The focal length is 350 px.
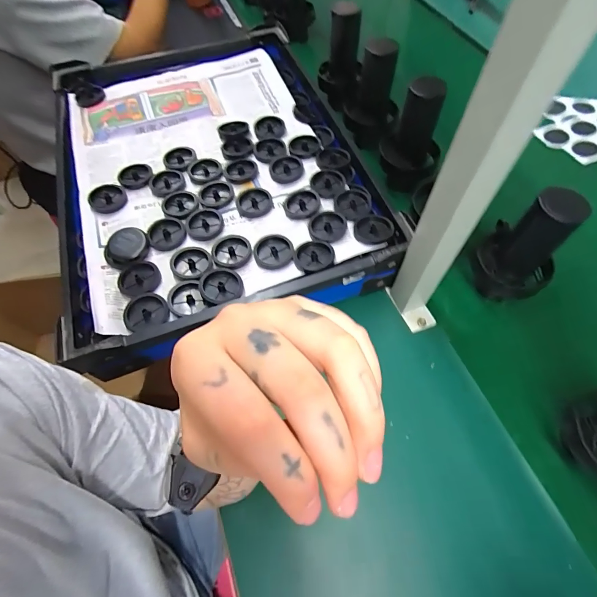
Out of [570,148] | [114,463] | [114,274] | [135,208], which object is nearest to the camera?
[114,463]

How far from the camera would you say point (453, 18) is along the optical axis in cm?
112.5

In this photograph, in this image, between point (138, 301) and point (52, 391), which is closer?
point (52, 391)

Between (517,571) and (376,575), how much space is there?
15.5 centimetres

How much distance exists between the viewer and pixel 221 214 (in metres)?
0.515

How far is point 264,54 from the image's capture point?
698mm

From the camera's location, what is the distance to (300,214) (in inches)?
19.96

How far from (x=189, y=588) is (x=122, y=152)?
2.043 feet

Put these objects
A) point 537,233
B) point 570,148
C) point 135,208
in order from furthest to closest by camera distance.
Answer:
1. point 570,148
2. point 135,208
3. point 537,233

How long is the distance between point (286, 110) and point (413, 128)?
0.726ft

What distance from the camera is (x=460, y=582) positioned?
1.321 feet

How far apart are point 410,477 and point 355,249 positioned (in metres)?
0.305

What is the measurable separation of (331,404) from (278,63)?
30.01 inches

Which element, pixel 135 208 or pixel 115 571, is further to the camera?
pixel 135 208

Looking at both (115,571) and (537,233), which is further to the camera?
(537,233)

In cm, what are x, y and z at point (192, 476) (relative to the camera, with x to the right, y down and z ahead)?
(-7.1, 11.9, 23.7)

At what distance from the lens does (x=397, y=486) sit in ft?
1.490

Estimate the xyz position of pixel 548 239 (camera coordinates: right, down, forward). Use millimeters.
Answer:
(292, -69, 411)

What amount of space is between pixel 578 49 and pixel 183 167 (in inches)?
19.60

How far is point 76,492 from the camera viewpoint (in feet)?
0.799

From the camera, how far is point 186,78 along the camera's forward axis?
2.176ft

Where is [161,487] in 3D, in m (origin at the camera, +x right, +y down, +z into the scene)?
(-0.118, 0.163, 0.304)

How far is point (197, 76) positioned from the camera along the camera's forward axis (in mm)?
664
